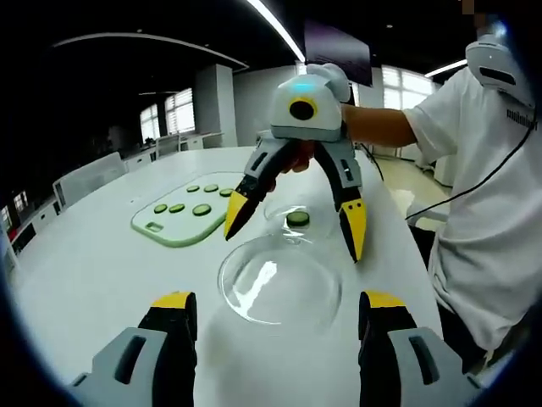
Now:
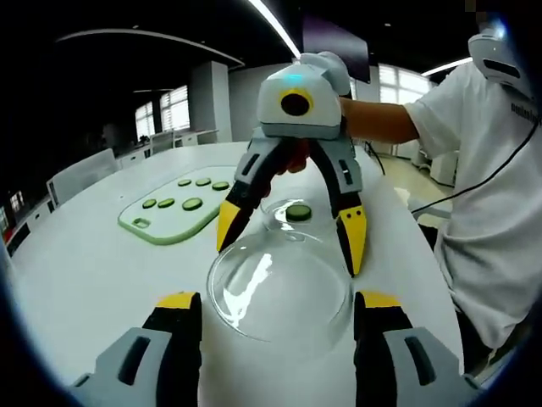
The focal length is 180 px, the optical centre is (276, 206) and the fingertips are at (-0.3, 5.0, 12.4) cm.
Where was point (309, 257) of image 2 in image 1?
[308, 259]
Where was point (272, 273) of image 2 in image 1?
[276, 273]
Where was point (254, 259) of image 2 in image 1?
[258, 260]
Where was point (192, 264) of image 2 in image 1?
[202, 265]
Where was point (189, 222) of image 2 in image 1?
[199, 227]
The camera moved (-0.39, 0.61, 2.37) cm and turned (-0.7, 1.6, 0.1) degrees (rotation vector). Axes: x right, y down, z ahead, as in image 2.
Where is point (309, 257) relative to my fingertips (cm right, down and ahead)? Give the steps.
In image 1: (308, 259)
Lens distortion: small
Corrected for the turn = (308, 259) rotated by (0.7, -1.6, -0.1) degrees = (303, 256)
Parallax in x = 303 - 309 = -6 px, too small to triangulate
Depth by eye ≈ 15.7 cm
Right of the camera ≈ 3.0 cm
Down from the camera ≈ 4.6 cm
From the fingertips = (right, down, depth) - fingertips = (3.0, 4.6, 15.7) - (-0.3, 5.0, 12.4) = (3.3, -0.4, 3.3) cm
Would the fingertips close on that exact spot? no
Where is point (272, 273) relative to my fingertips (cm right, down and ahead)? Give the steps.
In image 1: (276, 273)
Lens distortion: small
Corrected for the turn = (276, 273) rotated by (0.7, -1.6, -0.1) degrees = (271, 271)
Parallax in y = 271 - 273 = -2 px, too small to triangulate
Depth by eye ≈ 14.1 cm
Right of the camera ≈ -0.3 cm
Down from the camera ≈ 5.5 cm
From the fingertips = (right, down, depth) - fingertips = (-0.3, 5.5, 14.1) - (-0.3, 5.0, 12.4) = (0.0, 0.5, 1.7) cm
Would the fingertips close on that exact spot? no
